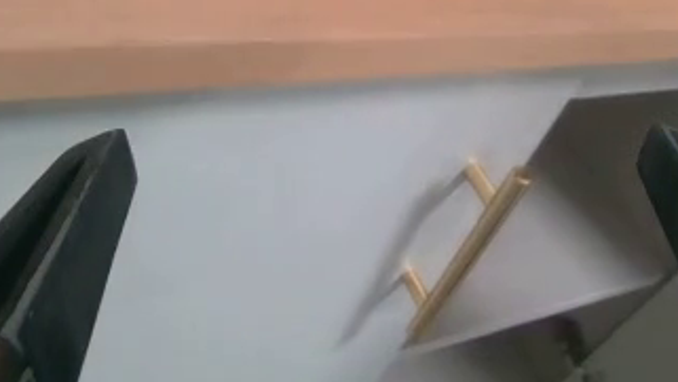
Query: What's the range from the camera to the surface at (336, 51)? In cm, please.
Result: 19.8
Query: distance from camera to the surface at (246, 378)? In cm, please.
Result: 41.7
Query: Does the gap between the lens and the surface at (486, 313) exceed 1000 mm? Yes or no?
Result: no
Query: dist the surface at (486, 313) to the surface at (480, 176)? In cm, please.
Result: 32.2
